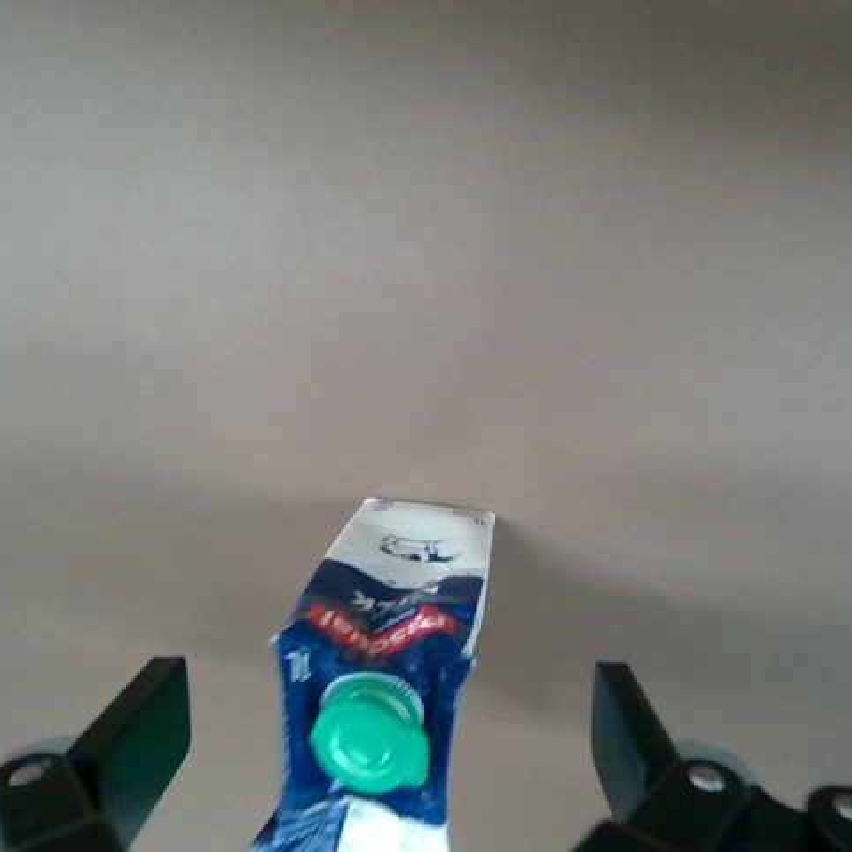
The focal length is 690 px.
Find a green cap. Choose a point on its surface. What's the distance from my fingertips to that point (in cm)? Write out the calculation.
Where the fingertips would meet: pixel (397, 678), depth ≈ 16.4 cm
Green cap: pixel (370, 737), depth ≈ 19.4 cm
Ahead = object depth - fingertip depth = 19.4 - 16.4 = 3.0 cm
Right of the fingertips ≈ -1.0 cm
Down from the fingertips ≈ 2.8 cm
Total distance = √(ahead² + right² + down²) = √(3.0² + (-1.0)² + 2.8²) = 4.2 cm
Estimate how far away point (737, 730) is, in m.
0.39
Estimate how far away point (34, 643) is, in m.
0.43
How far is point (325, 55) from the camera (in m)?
0.37
